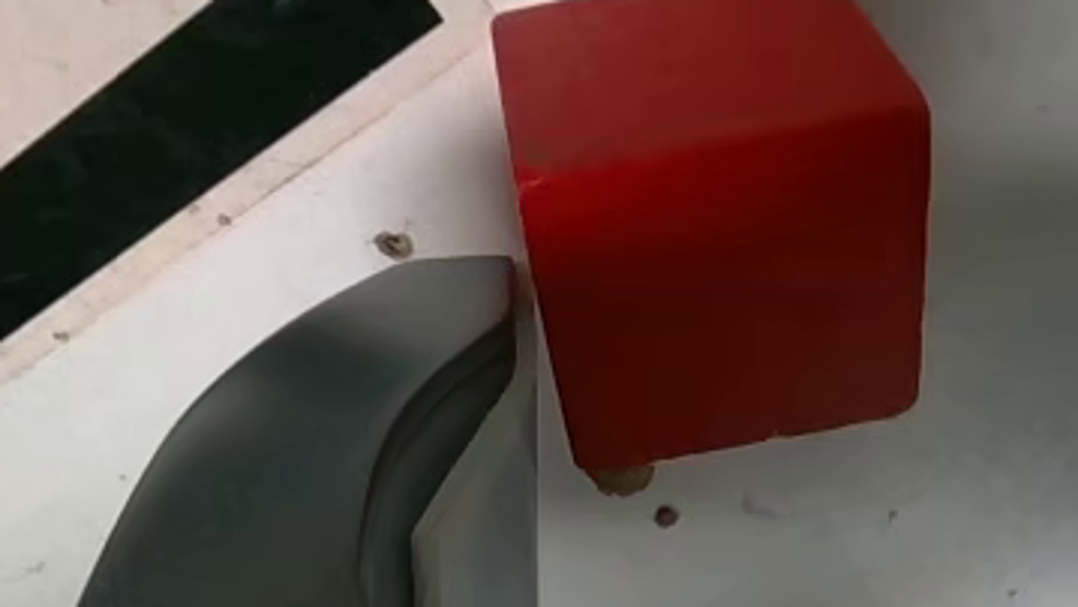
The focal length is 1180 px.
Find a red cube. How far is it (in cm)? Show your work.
Location: (719, 133)
Edges: (530, 247), (928, 170)
Size in the image = sqrt((928 - 530)^2 + (247 - 170)^2) = 405 px
Physical size: about 3.8 cm
Depth = focal length * physical size / size in the image = 1180 * 3.8 / 405 = 11.1 cm
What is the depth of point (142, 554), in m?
0.082
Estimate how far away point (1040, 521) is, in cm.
20.2
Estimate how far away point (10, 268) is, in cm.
15.7
